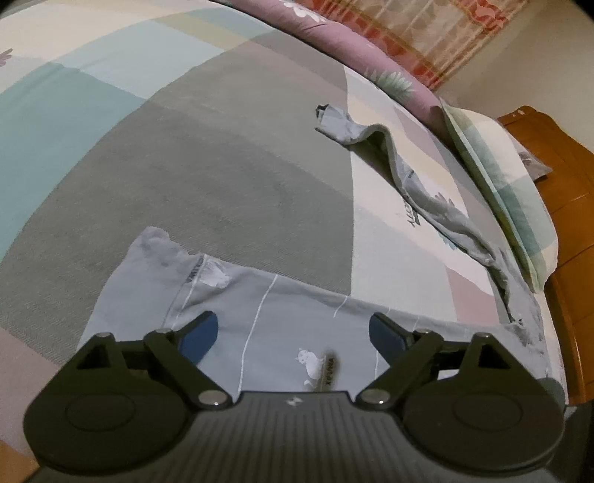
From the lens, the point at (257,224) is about 20.4cm away.
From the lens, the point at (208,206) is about 19.0cm away.
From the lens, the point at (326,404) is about 6.1cm away.
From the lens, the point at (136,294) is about 13.3cm away.
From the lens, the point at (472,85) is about 187.4cm away.
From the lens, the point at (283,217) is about 22.2cm away.
